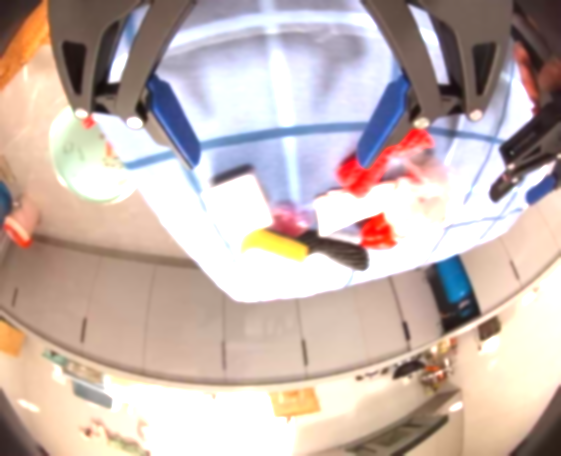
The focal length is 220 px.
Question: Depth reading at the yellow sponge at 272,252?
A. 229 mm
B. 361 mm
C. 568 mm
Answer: A

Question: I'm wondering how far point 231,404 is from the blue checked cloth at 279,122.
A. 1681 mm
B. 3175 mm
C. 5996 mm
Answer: A

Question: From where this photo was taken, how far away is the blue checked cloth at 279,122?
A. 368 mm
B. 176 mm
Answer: B

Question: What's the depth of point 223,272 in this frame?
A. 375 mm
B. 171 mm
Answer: A

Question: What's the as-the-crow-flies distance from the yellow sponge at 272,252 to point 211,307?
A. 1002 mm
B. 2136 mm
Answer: A

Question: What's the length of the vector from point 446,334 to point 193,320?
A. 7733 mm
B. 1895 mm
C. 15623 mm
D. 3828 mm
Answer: B

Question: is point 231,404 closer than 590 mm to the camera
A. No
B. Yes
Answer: A

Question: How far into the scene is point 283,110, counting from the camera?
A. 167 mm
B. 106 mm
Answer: A

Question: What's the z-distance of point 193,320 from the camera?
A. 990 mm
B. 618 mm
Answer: A

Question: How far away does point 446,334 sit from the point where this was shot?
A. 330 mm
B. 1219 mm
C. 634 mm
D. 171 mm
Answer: B

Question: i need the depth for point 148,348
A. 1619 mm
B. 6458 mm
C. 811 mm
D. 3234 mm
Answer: C

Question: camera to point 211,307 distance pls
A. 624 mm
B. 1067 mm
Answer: B

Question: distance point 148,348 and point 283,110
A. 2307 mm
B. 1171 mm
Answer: B

